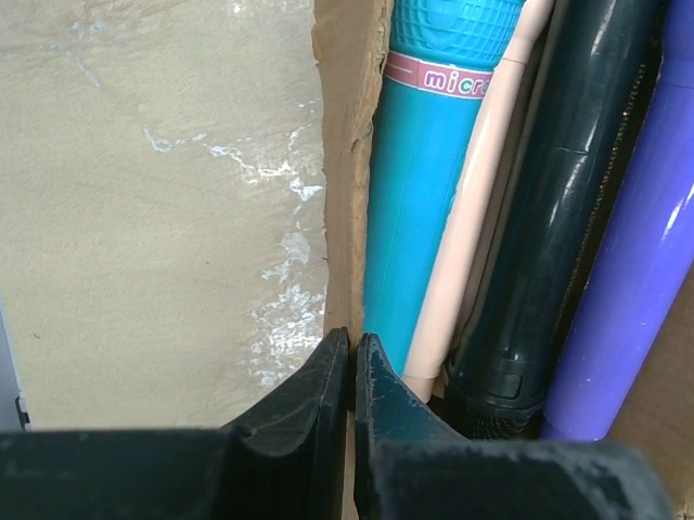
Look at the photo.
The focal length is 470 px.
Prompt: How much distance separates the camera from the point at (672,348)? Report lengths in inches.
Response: 7.4 inches.

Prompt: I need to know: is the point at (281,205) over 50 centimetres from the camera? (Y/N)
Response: N

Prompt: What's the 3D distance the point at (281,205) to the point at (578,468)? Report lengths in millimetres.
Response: About 262 millimetres, straight-line.

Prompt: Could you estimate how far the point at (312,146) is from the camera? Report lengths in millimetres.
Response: Looks like 275 millimetres.

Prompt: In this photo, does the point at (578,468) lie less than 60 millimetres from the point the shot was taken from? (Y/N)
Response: Y

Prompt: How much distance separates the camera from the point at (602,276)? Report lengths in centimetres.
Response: Roughly 18.4 centimetres.

